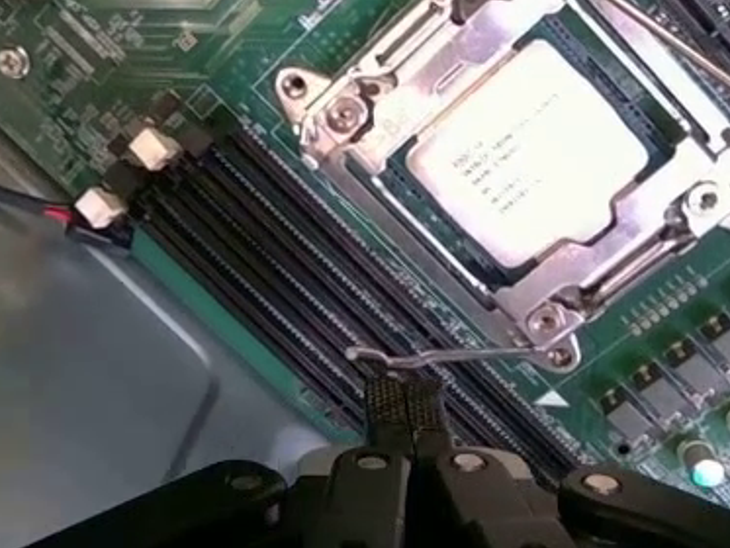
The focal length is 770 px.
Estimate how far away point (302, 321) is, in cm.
19.0
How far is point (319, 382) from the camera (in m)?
0.196
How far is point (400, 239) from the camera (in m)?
0.184
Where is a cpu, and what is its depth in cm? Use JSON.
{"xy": [539, 159], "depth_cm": 16.7}
